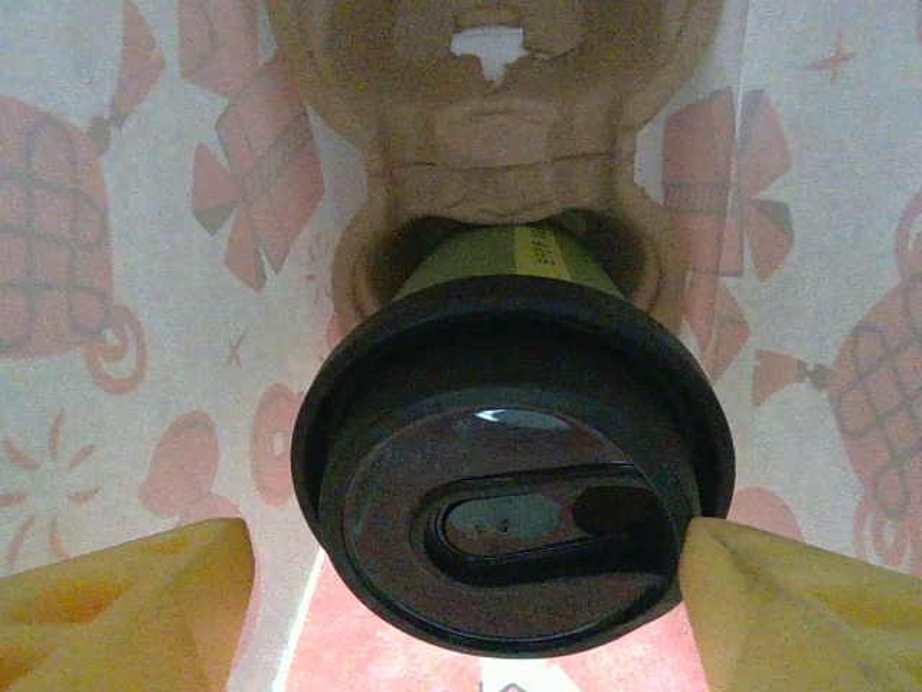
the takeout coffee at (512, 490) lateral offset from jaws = Right 0.8 cm.
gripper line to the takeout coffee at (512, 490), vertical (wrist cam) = Up 0.8 cm.
